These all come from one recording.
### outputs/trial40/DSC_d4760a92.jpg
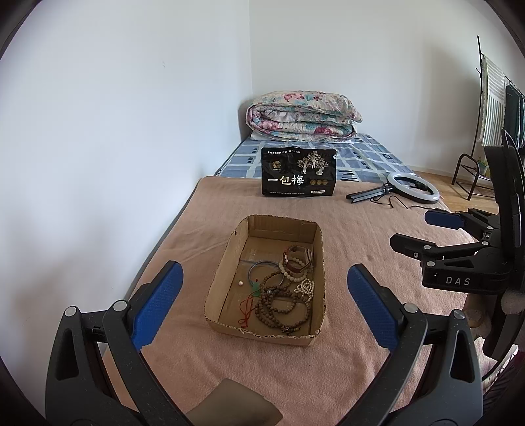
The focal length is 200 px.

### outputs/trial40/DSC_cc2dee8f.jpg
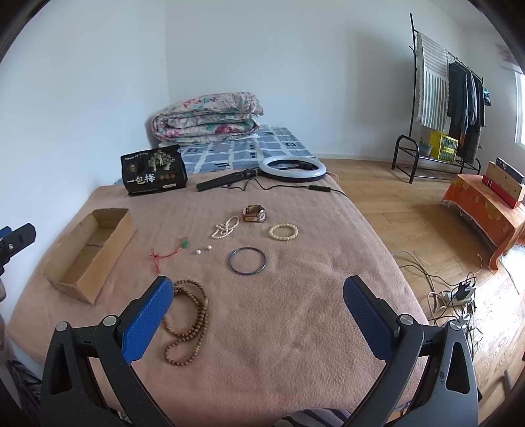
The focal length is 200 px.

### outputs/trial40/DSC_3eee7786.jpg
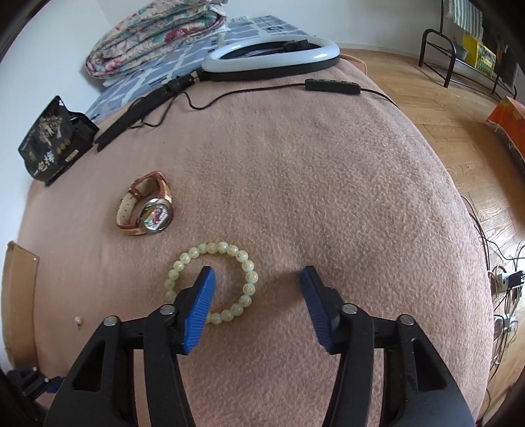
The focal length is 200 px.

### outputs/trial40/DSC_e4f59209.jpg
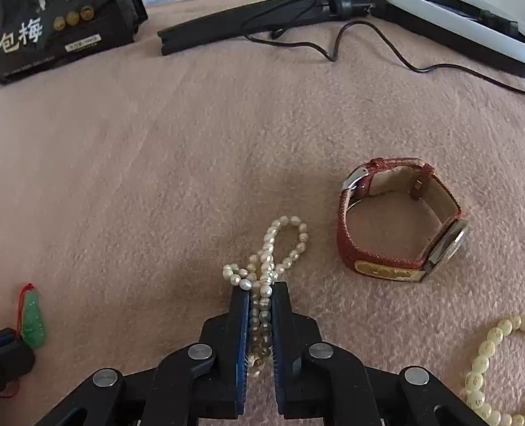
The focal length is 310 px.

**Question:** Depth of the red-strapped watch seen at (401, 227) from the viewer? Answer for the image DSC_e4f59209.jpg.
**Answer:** about 0.133 metres

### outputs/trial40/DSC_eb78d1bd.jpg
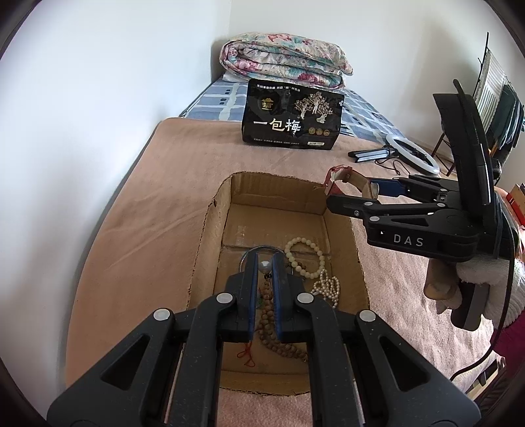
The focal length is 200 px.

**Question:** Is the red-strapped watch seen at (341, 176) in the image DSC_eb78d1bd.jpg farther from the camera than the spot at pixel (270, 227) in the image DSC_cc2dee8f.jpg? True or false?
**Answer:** false

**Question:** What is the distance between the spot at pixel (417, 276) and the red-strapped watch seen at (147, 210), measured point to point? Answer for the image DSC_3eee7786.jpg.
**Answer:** about 0.199 metres

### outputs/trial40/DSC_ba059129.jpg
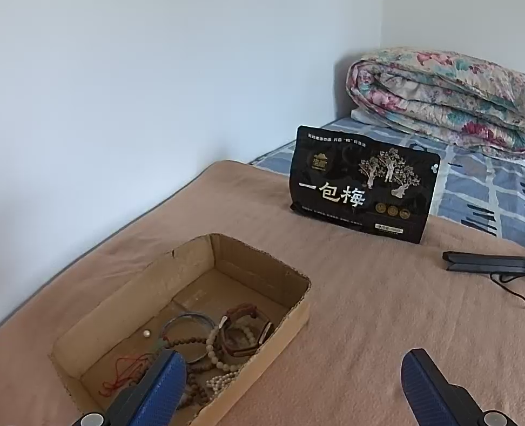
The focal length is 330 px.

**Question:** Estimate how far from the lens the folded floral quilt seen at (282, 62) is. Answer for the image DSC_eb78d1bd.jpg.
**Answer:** about 0.881 metres

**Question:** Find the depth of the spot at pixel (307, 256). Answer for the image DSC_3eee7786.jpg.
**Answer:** about 0.121 metres

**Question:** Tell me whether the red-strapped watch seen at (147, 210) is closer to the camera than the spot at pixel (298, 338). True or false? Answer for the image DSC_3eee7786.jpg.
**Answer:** false

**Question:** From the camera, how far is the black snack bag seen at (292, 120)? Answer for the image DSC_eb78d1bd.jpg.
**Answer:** about 0.429 metres

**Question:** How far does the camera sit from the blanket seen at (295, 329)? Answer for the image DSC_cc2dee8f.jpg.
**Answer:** about 0.262 metres

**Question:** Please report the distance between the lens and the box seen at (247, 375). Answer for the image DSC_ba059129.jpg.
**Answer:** about 0.276 metres

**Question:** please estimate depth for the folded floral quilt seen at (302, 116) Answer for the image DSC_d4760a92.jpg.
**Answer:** about 1.159 metres

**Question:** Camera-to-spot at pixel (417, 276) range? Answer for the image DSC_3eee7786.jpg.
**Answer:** about 0.098 metres

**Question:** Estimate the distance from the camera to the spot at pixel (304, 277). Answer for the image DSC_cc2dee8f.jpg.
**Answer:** about 0.339 metres

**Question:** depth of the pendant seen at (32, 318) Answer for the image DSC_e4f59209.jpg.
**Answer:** about 0.118 metres

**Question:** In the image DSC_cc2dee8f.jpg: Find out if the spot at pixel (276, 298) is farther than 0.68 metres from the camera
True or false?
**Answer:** false

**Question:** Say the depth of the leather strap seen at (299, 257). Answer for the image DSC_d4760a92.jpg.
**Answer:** about 0.416 metres

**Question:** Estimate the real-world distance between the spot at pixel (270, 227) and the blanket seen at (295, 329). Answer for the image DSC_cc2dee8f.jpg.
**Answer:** about 0.247 metres

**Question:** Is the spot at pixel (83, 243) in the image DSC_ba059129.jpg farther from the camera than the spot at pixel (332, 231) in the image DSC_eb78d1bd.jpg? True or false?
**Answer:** true

